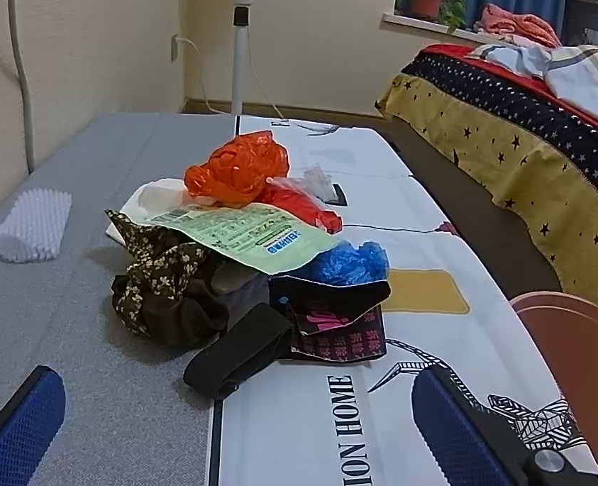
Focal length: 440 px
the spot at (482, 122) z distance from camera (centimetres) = 78.9
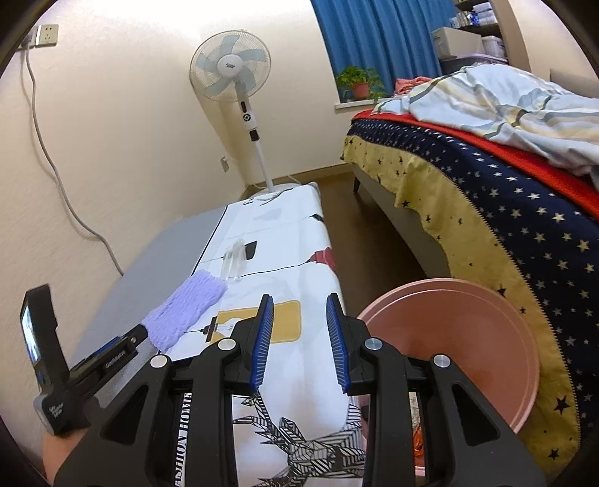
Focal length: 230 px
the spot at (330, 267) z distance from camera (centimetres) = 30.4
